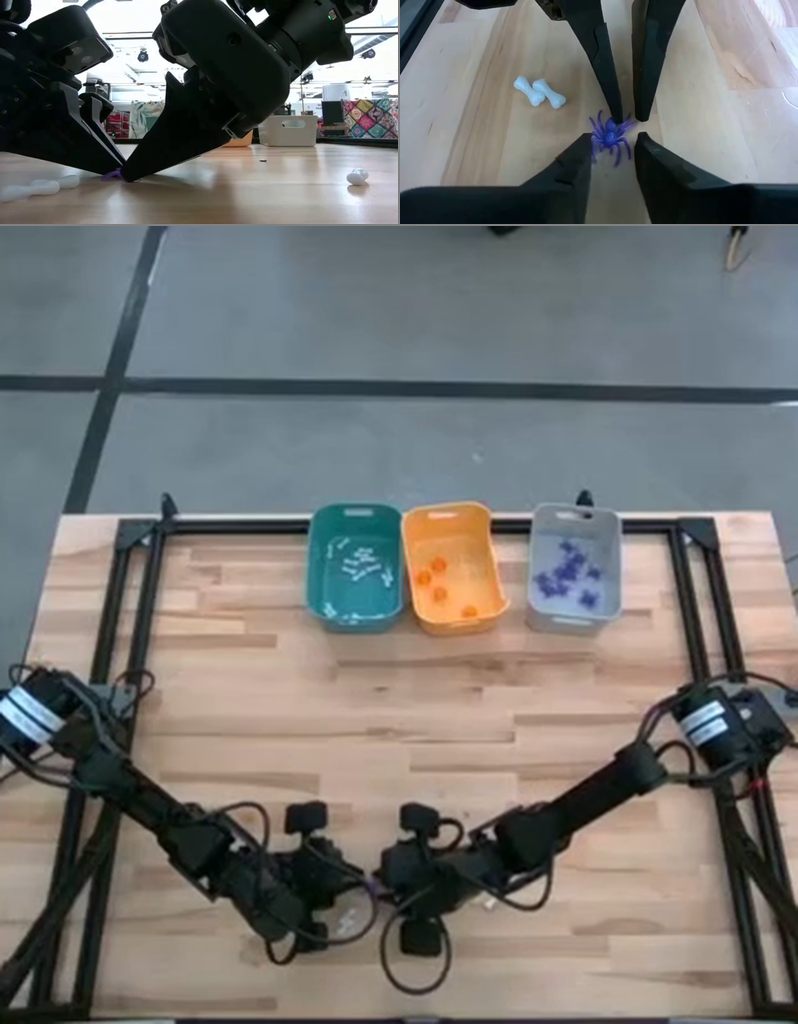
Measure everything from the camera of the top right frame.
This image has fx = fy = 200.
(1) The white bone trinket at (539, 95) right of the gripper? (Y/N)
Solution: N
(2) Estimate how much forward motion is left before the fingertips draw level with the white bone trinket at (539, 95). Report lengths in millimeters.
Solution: I'd say 18 mm.
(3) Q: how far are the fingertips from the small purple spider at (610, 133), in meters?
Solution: That's about 0.009 m.
